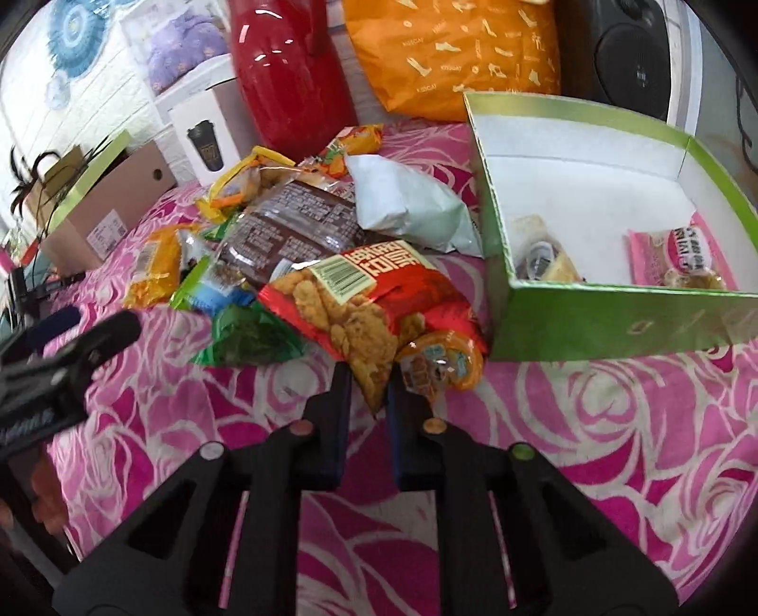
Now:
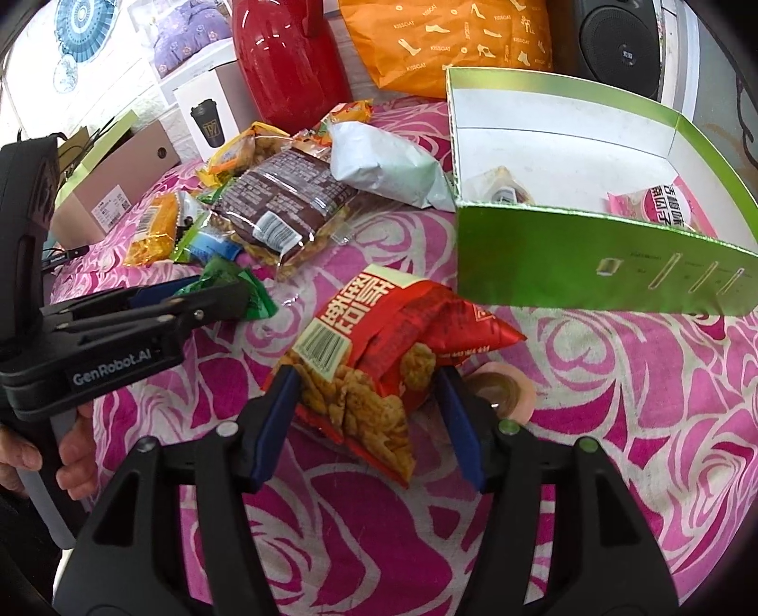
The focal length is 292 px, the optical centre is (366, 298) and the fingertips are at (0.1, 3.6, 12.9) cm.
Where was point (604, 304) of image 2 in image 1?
[628, 353]
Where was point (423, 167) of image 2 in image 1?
[450, 211]
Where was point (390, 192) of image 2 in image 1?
[415, 238]
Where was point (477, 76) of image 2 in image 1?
[496, 102]
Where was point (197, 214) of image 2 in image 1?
[201, 256]
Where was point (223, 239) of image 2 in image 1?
[232, 286]
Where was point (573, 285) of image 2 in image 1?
[603, 342]
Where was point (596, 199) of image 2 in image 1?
[618, 237]
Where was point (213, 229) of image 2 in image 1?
[220, 278]
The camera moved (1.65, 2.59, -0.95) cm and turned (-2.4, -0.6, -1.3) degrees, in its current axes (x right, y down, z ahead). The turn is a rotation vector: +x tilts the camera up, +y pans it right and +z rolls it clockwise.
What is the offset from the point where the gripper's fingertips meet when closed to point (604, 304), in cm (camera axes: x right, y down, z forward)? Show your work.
Match in image 1: (628, 353)
Lens distortion: too large to triangulate
Depth by eye ≈ 11.6 cm
Right of the camera ≈ 12.6 cm
Down from the camera ≈ 0.3 cm
Offset = (right, down, depth) - fingertips = (12.6, 0.3, 11.6) - (0.1, 3.6, 12.9) = (12.5, -3.3, -1.3) cm
Would closing now pinch that exact spot? no
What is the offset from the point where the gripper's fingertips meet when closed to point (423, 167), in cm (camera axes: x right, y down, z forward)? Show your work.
Match in image 1: (450, 211)
Lens distortion: small
With the camera's turn undone = (450, 211) rotated by (2.4, 0.6, 1.3) degrees = (457, 199)
Disparity in x = 457 - 423 = 34 px
Pixels from centre = 457 - 366 = 91 px
Depth = (focal length · move right - pixels from centre · move ahead) / disparity = (292 · 1.65 - 91 · (-0.95)) / 34 = (481.8 - (-86.45)) / 34 = 568.25 / 34 = 16.7 cm
Right of the camera ≈ 3.6 cm
Down from the camera ≈ -8.1 cm
Offset = (right, down, depth) - fingertips = (3.6, -8.1, 16.7) - (0.1, 3.6, 12.9) = (3.5, -11.7, 3.8) cm
Would closing now pinch that exact spot? no
